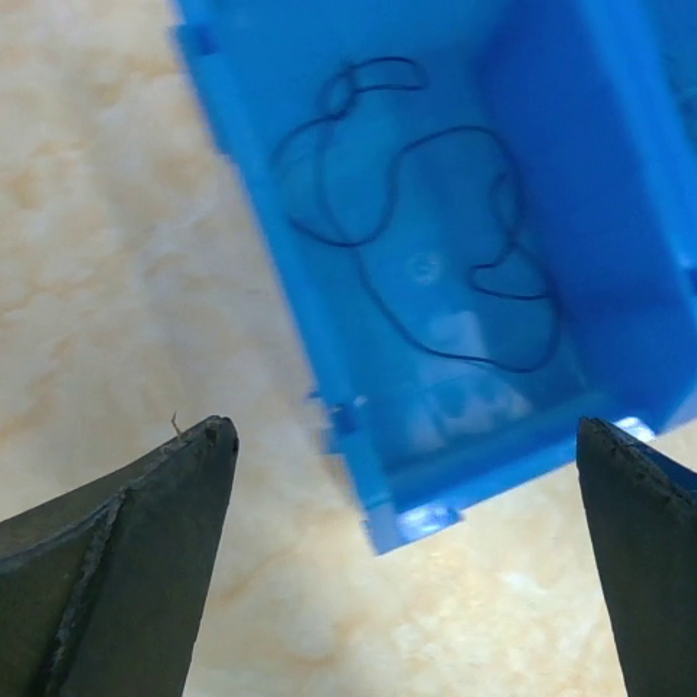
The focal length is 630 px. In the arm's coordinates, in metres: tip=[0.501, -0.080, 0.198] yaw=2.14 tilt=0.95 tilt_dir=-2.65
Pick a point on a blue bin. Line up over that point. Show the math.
Blue bin: at (622, 108)
Where the gripper would land: (366, 411)
Gap right in the image ≈ 0.089 m
Gap up in the image ≈ 0.115 m
Image right, in the arm's axes = (cos(yaw), sin(yaw)) = (cos(2.14), sin(2.14)) = (-0.539, 0.842)
Image up, in the arm's axes = (-sin(yaw), cos(yaw)) = (-0.842, -0.539)
Move = gap right × image right + gap up × image up = 0.089 × (-0.539, 0.842) + 0.115 × (-0.842, -0.539) = (-0.145, 0.013) m
Goal = tip + move = (0.501, -0.080) + (-0.145, 0.013) = (0.356, -0.067) m
Distance to move = √((-0.145)² + 0.013²) = 0.146 m
Lined up already (within 0.02 m)? 0.146 ≥ 0.02, so no
